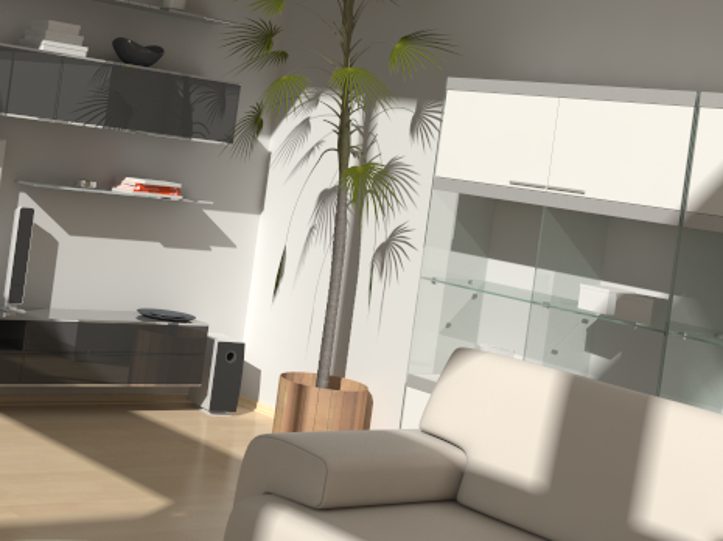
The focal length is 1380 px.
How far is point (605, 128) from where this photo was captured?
521 centimetres

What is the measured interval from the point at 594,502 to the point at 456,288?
7.79 ft

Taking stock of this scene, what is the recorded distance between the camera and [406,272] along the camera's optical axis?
650 cm

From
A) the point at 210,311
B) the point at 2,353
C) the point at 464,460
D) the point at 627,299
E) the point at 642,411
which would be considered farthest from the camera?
the point at 210,311

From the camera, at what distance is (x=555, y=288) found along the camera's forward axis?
5515 mm

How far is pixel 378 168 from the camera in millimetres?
6069

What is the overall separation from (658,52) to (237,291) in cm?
271

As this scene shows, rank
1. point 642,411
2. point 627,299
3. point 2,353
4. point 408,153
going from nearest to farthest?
point 642,411, point 627,299, point 2,353, point 408,153

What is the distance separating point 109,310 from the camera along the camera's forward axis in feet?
22.2

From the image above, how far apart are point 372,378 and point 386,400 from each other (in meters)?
0.14

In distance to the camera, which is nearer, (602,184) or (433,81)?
(602,184)

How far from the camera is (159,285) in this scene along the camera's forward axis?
273 inches

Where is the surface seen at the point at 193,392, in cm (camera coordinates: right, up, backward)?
(-86, -62, -708)

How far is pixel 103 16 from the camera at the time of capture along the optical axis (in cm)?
647

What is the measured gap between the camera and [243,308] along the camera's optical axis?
7.33 m

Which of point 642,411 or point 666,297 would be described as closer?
point 642,411

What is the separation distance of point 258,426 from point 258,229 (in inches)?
42.9

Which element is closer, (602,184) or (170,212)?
(602,184)

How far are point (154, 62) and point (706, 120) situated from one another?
2735 millimetres

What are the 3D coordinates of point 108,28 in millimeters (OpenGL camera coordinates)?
(-1218, 1162, -6505)

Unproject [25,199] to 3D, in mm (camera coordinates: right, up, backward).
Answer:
(-1573, 326, -6351)

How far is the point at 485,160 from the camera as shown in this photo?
5633 mm

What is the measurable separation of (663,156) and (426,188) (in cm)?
160
